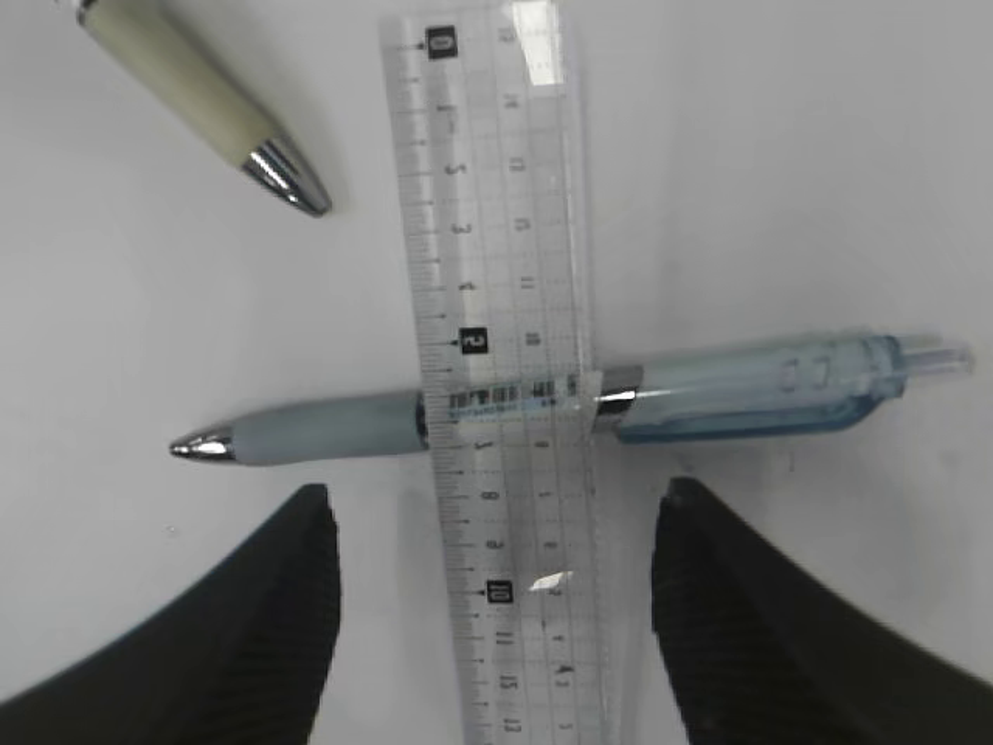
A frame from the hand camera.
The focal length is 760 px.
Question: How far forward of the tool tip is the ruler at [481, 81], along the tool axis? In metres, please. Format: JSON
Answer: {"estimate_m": 0.035}

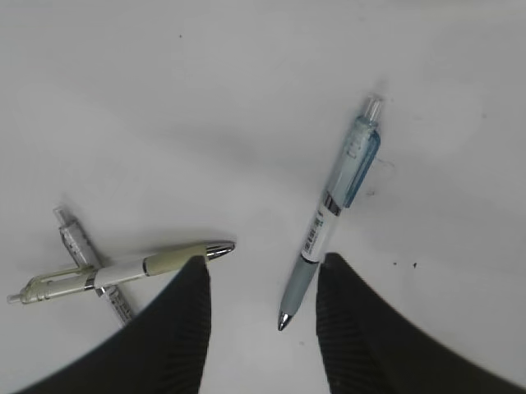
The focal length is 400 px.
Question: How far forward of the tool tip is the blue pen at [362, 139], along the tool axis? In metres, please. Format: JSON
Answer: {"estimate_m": 0.091}

